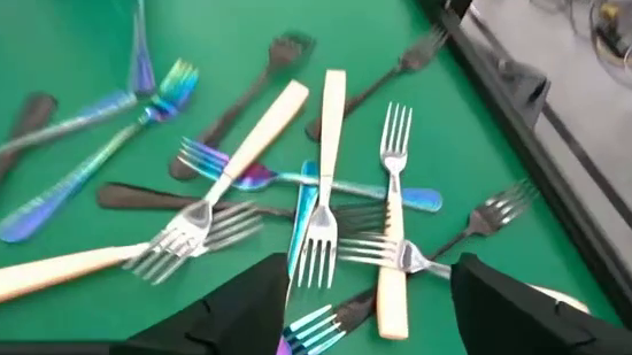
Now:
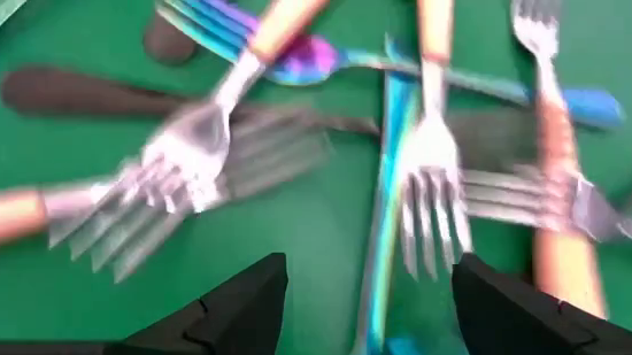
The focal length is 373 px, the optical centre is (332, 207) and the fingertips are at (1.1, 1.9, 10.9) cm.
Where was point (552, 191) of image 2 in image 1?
[390, 246]
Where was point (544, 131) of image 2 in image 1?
[389, 214]
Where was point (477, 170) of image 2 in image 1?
[347, 235]
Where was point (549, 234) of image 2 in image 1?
[386, 270]
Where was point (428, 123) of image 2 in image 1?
[320, 210]
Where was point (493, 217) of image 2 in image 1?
[354, 260]
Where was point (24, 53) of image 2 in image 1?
[107, 177]
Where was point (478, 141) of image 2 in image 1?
[349, 220]
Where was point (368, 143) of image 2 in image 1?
[289, 221]
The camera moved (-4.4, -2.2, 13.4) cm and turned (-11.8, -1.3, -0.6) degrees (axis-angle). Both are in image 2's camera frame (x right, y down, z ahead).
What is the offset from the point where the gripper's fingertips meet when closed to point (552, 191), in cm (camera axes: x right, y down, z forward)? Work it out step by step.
Match in image 1: (390, 246)
Lens distortion: small
Without the rotation = (390, 246) rotated by (11.8, 1.3, 0.6) degrees = (399, 170)
Parallax in x = 399 - 552 = -153 px
Pixels from centre = 399 - 332 = 67 px
Depth = (focal length · move right - pixels from centre · move ahead) / parallax = (373 · (-4.4) - 67 · 13.4) / (-153) = (-1641.2 - 897.8) / (-153) = -2539 / (-153) = 16.6 cm
Right of the camera = (x - centre x) · depth / focal length = (552 - 332) · 16.6 / 373 = 9.8 cm
Down from the camera = (y - centre y) · depth / focal length = (191 - 207) · 16.6 / 373 = -0.7 cm
From the fingertips = (right, down, depth) - fingertips = (9.8, -0.7, 16.6) - (1.1, 1.9, 10.9) = (8.7, -2.6, 5.7) cm
If I closed now, would that point be between the fingertips? no
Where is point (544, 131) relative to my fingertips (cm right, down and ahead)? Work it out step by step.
Match in image 1: (389, 214)
Lens distortion: small
Without the rotation = (389, 214) rotated by (11.8, 1.3, 0.6) degrees = (399, 137)
Parallax in x = 399 - 544 = -145 px
Pixels from centre = 399 - 332 = 67 px
Depth = (focal length · move right - pixels from centre · move ahead) / parallax = (373 · (-4.4) - 67 · 13.4) / (-145) = (-1641.2 - 897.8) / (-145) = -2539 / (-145) = 17.5 cm
Right of the camera ≈ 10.1 cm
Down from the camera ≈ -3.6 cm
From the fingertips = (right, down, depth) - fingertips = (10.1, -3.6, 17.5) - (1.1, 1.9, 10.9) = (9.0, -5.5, 6.6) cm
If I closed now, would that point be between the fingertips? no
